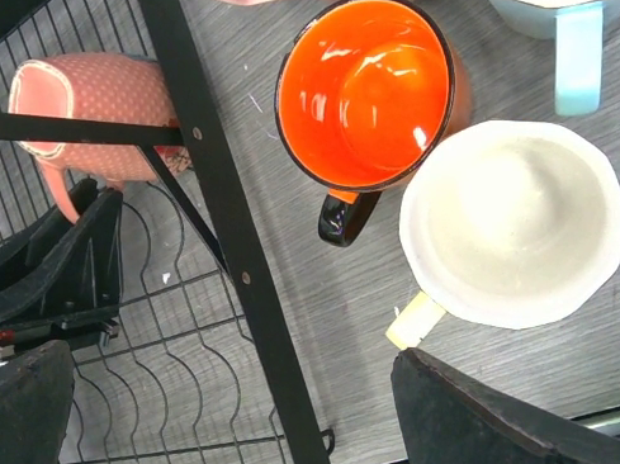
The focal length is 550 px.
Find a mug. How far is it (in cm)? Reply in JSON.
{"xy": [515, 212], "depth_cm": 29.8}
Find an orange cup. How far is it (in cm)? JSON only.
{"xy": [373, 93], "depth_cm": 32.9}
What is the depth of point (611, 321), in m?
0.30
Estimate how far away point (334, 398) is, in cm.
39.2
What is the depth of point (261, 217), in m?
0.39
